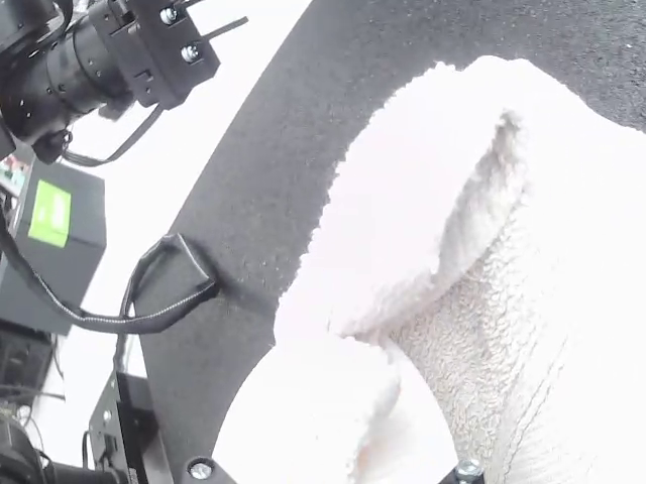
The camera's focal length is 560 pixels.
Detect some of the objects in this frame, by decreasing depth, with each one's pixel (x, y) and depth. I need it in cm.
- black box: [26, 354], 86.8 cm
- black box: [59, 226], 73.9 cm

